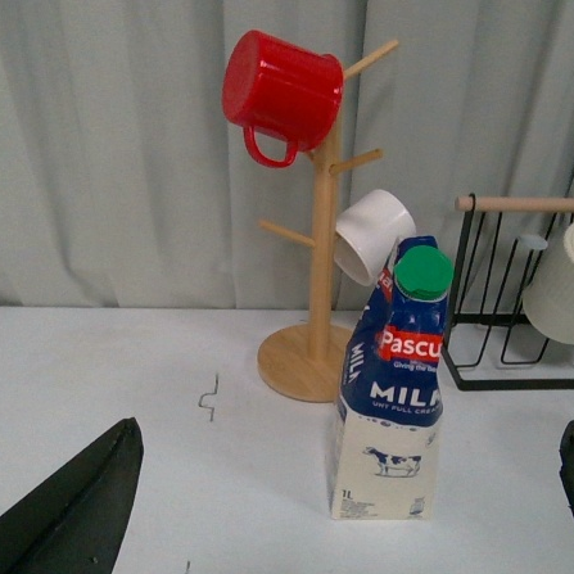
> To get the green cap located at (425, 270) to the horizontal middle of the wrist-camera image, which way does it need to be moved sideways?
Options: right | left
left
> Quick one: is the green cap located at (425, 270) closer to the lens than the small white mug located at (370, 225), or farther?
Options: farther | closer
closer
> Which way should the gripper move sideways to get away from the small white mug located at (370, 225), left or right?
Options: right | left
left
